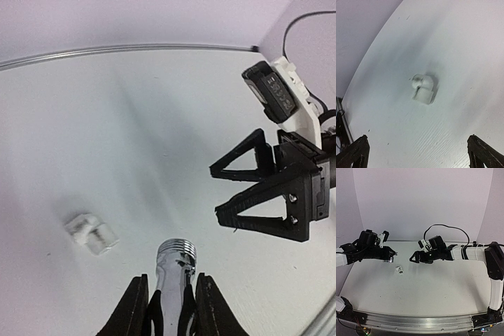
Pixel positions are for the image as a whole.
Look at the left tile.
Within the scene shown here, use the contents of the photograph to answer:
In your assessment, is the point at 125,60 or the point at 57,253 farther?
the point at 125,60

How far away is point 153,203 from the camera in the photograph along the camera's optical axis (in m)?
0.362

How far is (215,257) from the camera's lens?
0.350 meters

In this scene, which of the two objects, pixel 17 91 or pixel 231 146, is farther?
pixel 231 146

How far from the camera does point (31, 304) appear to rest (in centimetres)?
23.9

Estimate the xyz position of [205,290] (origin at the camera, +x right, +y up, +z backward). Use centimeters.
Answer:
(1.3, -4.4, -7.7)

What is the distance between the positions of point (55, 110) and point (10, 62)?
0.193 m

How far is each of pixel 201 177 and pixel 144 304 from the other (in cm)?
34.2

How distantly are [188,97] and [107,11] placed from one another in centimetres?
27.0

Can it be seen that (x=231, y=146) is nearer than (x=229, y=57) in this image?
Yes

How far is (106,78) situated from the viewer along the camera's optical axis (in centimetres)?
44.8

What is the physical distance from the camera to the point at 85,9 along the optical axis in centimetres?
40.7

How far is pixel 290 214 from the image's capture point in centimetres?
17.2

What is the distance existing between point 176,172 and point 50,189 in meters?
0.204

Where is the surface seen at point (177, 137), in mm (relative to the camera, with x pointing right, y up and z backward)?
(17, 56, -434)

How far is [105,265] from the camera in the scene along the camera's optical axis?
29.7 cm

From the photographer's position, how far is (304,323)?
0.335 metres
